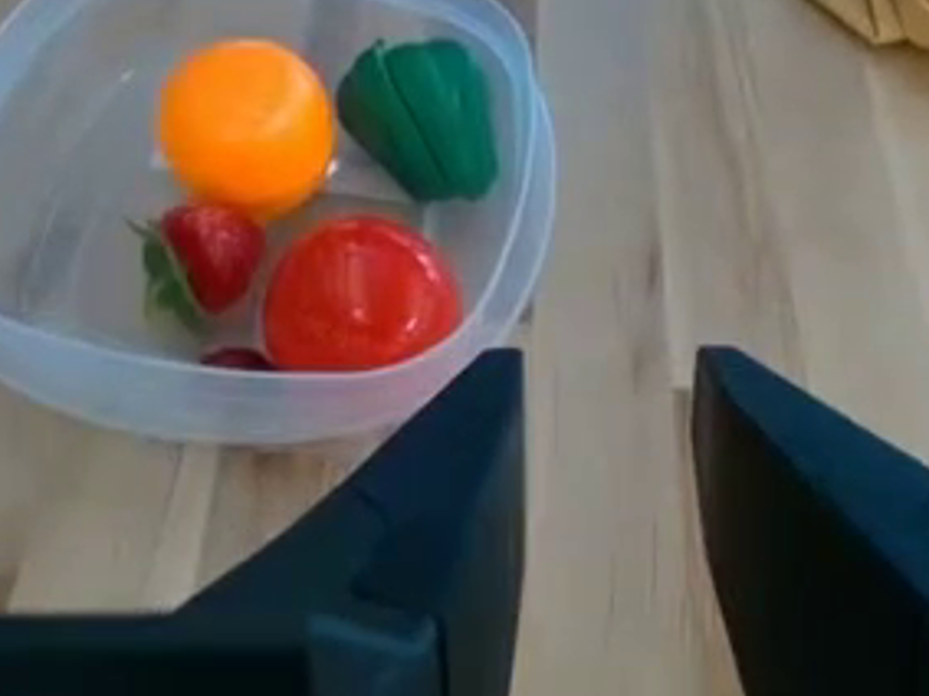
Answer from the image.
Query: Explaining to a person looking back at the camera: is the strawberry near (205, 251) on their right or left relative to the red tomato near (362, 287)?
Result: Right.
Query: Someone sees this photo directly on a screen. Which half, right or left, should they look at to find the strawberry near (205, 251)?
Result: Left.
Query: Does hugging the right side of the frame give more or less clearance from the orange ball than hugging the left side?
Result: More.
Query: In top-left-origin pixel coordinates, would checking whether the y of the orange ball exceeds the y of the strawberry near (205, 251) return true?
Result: No.
